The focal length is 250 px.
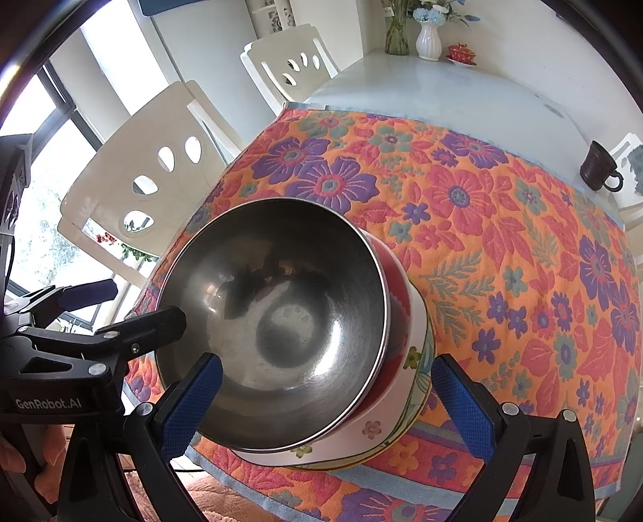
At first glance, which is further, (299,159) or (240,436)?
(299,159)

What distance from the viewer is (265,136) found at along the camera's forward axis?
1.178 feet

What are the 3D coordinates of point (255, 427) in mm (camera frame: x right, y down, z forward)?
(-31, 68, 99)

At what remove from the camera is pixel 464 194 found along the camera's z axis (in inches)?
10.01

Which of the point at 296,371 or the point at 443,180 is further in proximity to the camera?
the point at 443,180

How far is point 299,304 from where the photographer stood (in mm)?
152

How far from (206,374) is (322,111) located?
45.7 centimetres

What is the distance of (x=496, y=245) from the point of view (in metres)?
0.221

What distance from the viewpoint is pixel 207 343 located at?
0.135 metres

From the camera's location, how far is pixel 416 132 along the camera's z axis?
31.9cm

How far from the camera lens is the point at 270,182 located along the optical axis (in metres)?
0.306

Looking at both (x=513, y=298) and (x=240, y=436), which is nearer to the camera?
(x=240, y=436)

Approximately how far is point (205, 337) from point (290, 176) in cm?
24.3

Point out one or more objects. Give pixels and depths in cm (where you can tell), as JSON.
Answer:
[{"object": "floral cloth", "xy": [502, 225], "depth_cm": 23.0}, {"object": "dark mug", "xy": [598, 167]}, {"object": "pale table", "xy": [454, 96], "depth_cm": 37.5}]

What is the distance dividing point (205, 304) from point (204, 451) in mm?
168

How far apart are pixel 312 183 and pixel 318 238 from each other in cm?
18.8

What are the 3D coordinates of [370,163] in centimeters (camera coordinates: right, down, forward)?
(6.3, -15.7, 29.5)

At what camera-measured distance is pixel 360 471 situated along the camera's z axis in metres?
0.158
